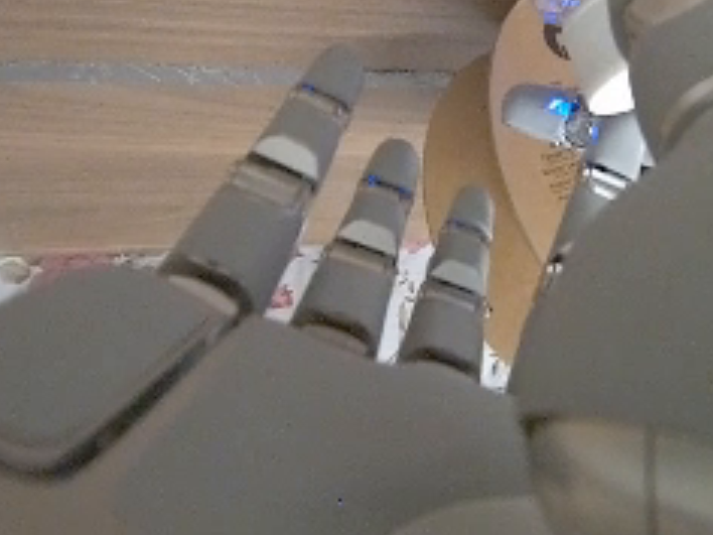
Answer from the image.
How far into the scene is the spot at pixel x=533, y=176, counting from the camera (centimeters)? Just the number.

26.5

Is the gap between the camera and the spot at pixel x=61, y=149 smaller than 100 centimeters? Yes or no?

yes

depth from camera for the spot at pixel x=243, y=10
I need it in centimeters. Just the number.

35.3

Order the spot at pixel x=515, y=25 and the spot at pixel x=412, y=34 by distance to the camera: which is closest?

spot at pixel x=515, y=25

